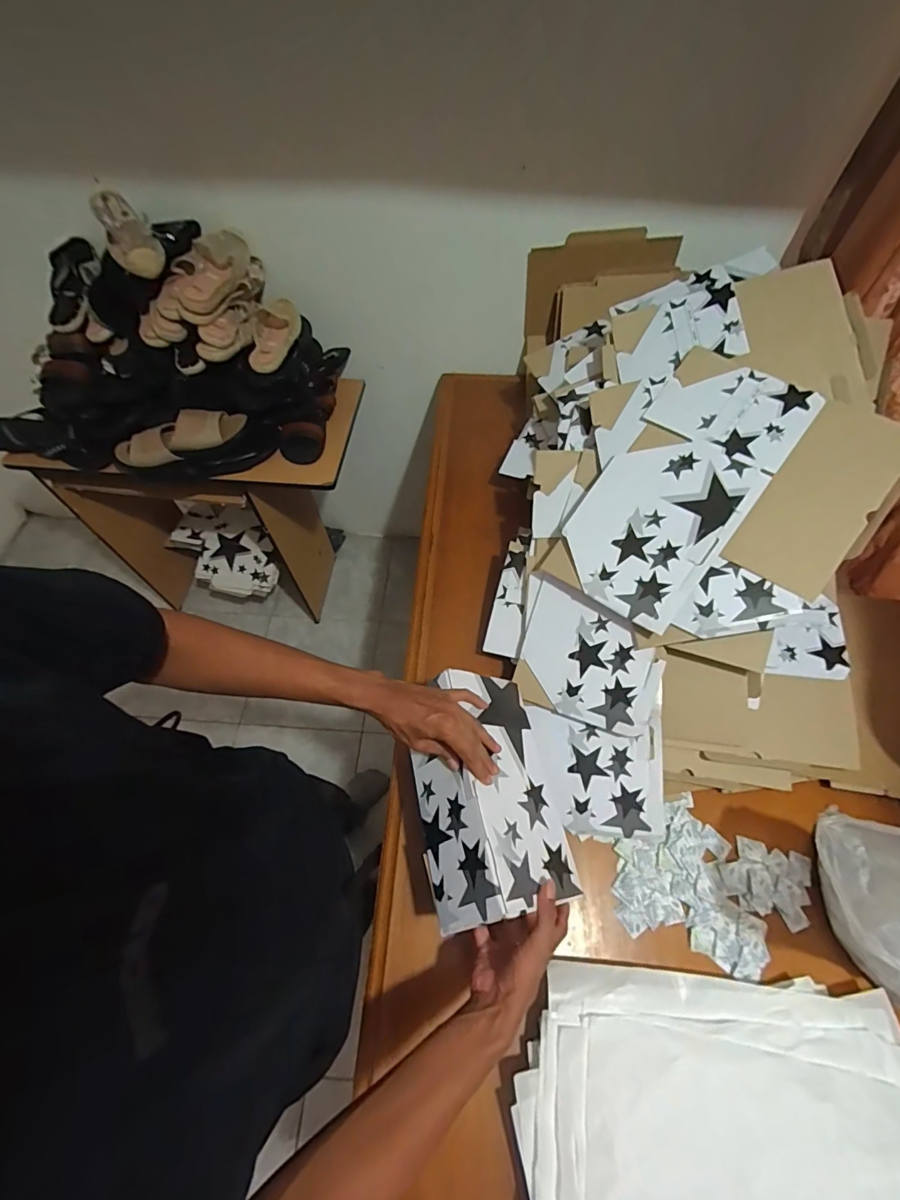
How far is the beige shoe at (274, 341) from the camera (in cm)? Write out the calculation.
Edge pixels: (281, 299), (269, 374)
Real size parallel to the image plane: about 16.0 cm
Size in the image = sqrt((281 - 269)^2 + (374 - 299)^2) = 76 px
Focal length: about 460 px
Depth = focal length * real size / size in the image = 460 * 16.0 / 76 = 96.8 cm
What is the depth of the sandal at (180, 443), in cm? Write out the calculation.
Edge pixels: (116, 459), (244, 415)
Real size parallel to the image plane: about 30.1 cm
Size in the image = sqrt((244 - 116)^2 + (459 - 415)^2) = 135 px
Depth = focal length * real size / size in the image = 460 * 30.1 / 135 = 102.6 cm
